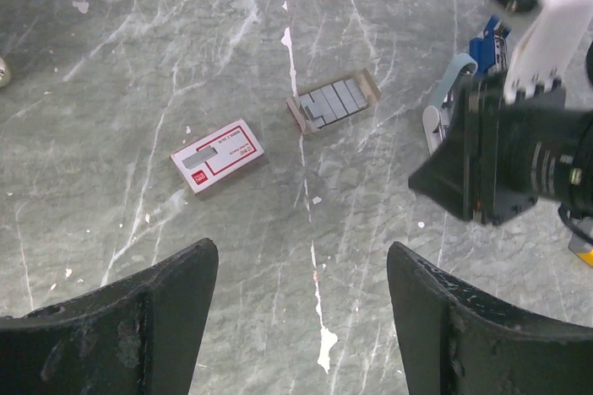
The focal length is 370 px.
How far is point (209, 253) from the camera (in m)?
0.14
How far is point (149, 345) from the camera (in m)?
0.09
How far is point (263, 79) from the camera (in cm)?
34.5
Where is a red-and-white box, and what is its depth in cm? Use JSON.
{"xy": [213, 156], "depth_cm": 30.2}
